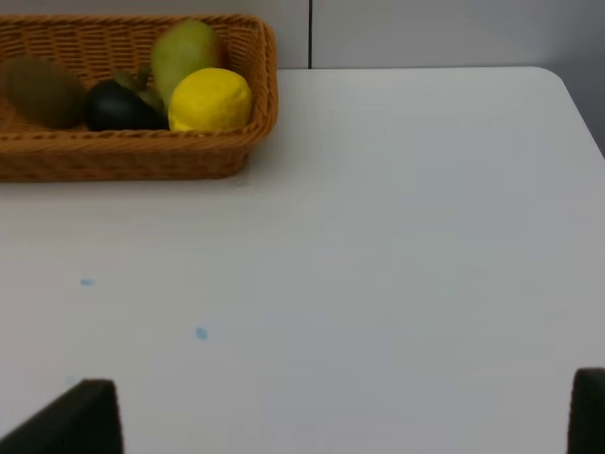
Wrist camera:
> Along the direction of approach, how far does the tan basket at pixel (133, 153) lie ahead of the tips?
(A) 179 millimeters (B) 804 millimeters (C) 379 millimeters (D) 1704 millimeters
C
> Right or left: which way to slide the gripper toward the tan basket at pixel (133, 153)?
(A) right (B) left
B
